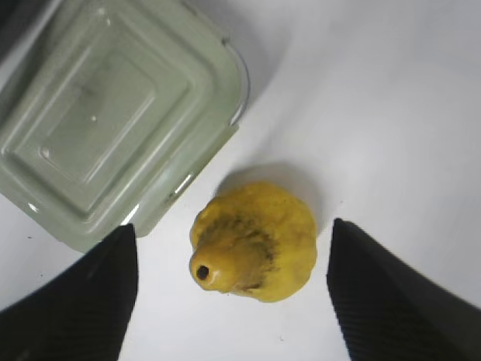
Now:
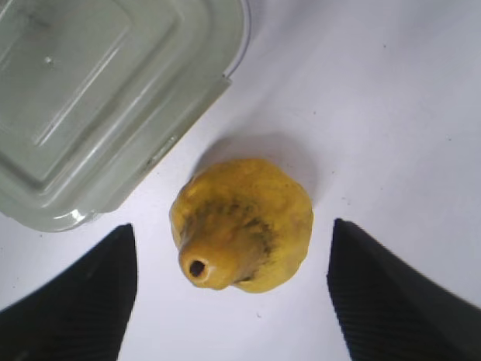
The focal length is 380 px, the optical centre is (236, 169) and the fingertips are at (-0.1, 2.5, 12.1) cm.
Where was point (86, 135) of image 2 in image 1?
[121, 174]
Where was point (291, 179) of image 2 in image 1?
[290, 196]
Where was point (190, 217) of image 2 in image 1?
[202, 235]
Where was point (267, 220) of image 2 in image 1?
[267, 231]
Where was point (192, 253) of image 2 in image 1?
[198, 259]
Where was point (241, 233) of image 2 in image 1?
[242, 242]
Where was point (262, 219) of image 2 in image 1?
[262, 230]
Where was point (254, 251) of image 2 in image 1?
[254, 257]
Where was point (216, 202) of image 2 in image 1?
[222, 219]
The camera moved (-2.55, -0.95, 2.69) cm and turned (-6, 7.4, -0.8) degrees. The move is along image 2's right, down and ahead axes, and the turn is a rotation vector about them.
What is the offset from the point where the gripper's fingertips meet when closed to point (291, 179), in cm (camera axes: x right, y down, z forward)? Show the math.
In image 1: (290, 196)
Lens distortion: small
Corrected for the turn = (290, 196) rotated by (6, -7.4, 0.8) degrees = (240, 156)
Disparity in x = 240 − 291 = -51 px
Pixels from centre = 240 − 236 = 4 px
Depth = (focal length × move right − pixels from centre × move ahead) / disparity = (380 × (-2.55) − 4 × 2.69) / (-51) = (-969 − 10.76) / (-51) = -979.76 / (-51) = 19.2 cm
Right of the camera = (x − centre x) × depth / focal length = (291 − 236) × 19.2 / 380 = 2.8 cm
Down from the camera = (y − centre y) × depth / focal length = (179 − 169) × 19.2 / 380 = 0.5 cm
Offset = (right, down, depth) − fingertips = (2.8, 0.5, 19.2) − (-0.1, 2.5, 12.1) = (2.9, -2.0, 7.1) cm
Between the fingers? no
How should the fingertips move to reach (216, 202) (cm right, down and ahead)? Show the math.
In image 1: (222, 219)
Lens distortion: small
Corrected for the turn = (222, 219) rotated by (6, -7.4, 0.8) degrees = (172, 179)
Disparity in x = 172 − 216 = -44 px
Pixels from centre = 172 − 236 = -64 px
Depth = (focal length × move right − pixels from centre × move ahead) / disparity = (380 × (-2.55) − (-64) × 2.69) / (-44) = (-969 − (-172.16)) / (-44) = -796.84 / (-44) = 18.1 cm
Right of the camera = (x − centre x) × depth / focal length = (216 − 236) × 18.1 / 380 = -1.0 cm
Down from the camera = (y − centre y) × depth / focal length = (202 − 169) × 18.1 / 380 = 1.6 cm
Offset = (right, down, depth) − fingertips = (-1.0, 1.6, 18.1) − (-0.1, 2.5, 12.1) = (-0.9, -0.9, 6.0) cm
Between the fingers? no
